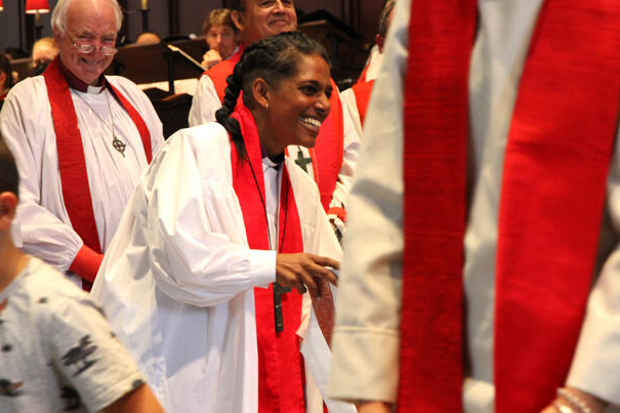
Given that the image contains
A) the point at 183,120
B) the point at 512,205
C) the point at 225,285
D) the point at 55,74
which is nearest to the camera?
the point at 512,205

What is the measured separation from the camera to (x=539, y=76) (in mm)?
1537

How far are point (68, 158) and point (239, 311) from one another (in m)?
1.42

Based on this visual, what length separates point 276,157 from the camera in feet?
12.4

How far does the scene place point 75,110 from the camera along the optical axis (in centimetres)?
463

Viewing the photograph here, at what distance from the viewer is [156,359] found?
340 cm

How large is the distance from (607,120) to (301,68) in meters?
2.36

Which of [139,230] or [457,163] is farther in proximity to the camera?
[139,230]

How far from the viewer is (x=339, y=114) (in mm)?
5090

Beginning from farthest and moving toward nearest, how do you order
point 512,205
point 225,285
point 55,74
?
point 55,74
point 225,285
point 512,205

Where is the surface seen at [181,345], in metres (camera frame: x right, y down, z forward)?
(-0.43, 0.46, 3.40)

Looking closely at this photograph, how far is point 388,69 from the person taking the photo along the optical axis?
1733 millimetres

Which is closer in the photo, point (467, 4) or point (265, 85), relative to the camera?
point (467, 4)

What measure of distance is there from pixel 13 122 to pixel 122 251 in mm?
1192

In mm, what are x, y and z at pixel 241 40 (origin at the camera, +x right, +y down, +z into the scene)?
(-374, -903, 5583)

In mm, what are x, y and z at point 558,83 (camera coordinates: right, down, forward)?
(370, -183, 1525)

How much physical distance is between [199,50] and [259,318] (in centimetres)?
624

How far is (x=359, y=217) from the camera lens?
171cm

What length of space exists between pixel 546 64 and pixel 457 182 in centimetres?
23

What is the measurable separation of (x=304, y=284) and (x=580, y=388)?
6.11ft

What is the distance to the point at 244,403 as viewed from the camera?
3.36 metres

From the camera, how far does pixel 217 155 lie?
3547 mm

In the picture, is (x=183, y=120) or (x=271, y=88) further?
(x=183, y=120)
